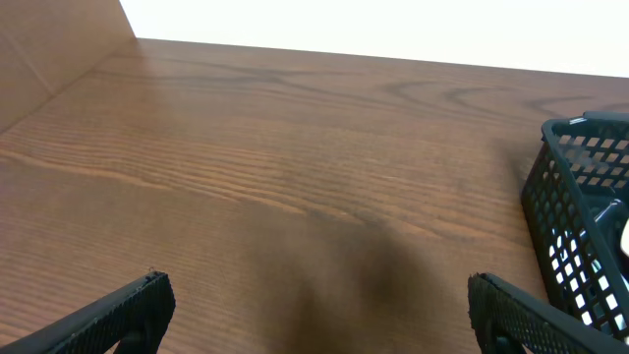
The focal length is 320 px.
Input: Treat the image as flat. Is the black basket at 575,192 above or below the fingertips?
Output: above
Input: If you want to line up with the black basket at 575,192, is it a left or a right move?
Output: right
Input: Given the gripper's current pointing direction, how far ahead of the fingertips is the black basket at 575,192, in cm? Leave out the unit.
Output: 13.8
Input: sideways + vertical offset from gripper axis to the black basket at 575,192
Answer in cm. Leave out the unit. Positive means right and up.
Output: (19.4, -4.2)
